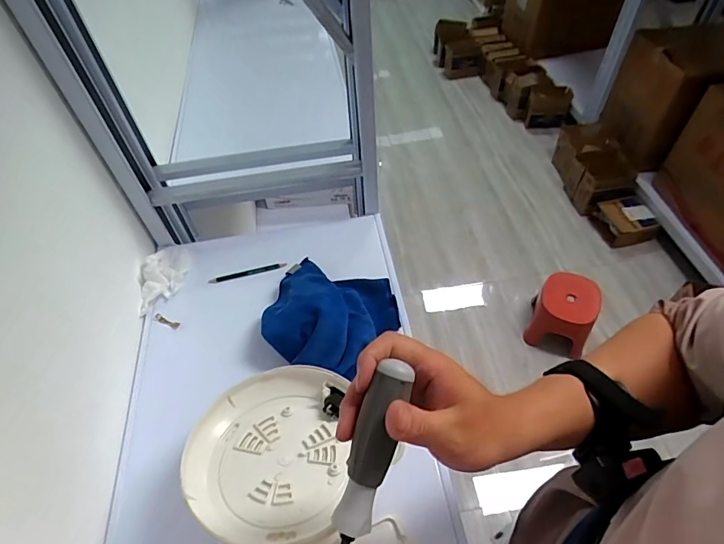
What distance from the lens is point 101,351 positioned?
68.7 centimetres

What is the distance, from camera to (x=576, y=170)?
83.24 inches

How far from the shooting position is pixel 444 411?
0.972ft

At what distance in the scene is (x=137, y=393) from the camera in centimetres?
62.0

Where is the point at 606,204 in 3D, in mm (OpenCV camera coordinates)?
(1127, -311, 2023)

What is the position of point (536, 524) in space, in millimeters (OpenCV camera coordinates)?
(208, 301, 524)

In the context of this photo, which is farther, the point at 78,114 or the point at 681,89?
the point at 681,89

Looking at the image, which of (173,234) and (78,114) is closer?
(78,114)

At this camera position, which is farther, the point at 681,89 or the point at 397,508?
the point at 681,89

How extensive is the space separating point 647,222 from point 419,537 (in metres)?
1.955

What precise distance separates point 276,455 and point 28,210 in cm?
47.0

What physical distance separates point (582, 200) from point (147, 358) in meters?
2.049

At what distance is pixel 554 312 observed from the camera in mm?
1580

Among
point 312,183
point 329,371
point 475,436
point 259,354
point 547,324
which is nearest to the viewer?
point 475,436

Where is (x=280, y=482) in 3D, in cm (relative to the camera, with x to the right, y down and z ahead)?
(-8.5, 22.1, 46.1)

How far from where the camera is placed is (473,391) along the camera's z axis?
308mm

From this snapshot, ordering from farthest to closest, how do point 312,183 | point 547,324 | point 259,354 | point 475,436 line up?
point 547,324
point 312,183
point 259,354
point 475,436

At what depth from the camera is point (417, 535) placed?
489 millimetres

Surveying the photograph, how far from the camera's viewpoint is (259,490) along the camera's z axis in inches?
17.93

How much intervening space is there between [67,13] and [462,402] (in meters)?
0.650

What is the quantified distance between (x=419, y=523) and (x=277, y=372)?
239 mm

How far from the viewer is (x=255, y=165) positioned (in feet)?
2.586

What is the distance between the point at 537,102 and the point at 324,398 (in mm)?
2574
